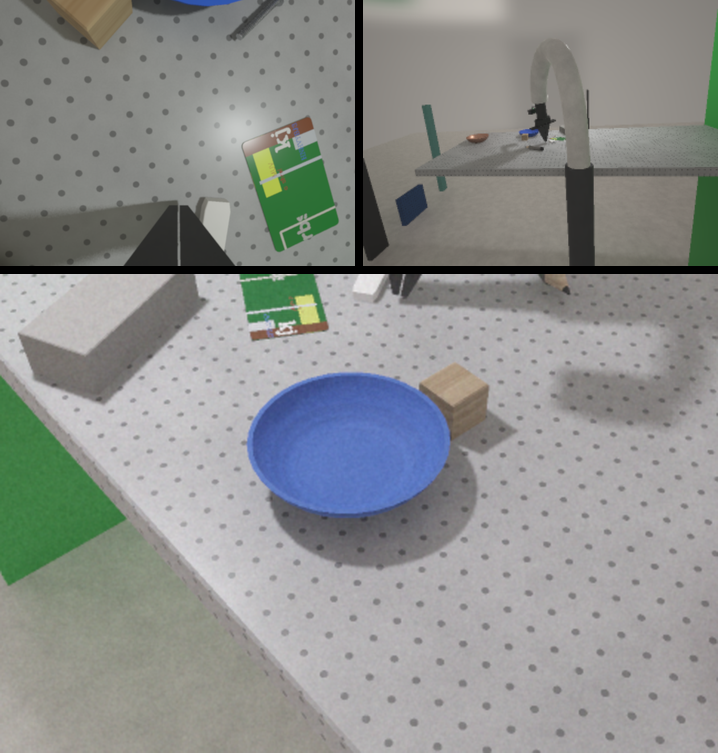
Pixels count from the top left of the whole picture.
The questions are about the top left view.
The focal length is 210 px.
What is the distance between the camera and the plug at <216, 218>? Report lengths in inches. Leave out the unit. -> 5.4
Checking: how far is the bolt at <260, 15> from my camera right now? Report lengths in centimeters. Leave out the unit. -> 13.0
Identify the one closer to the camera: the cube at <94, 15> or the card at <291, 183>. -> cube
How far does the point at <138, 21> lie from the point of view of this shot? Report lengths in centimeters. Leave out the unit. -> 12.6
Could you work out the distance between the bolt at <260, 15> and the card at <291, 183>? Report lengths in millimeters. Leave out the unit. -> 114
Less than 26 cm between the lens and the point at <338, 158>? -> yes
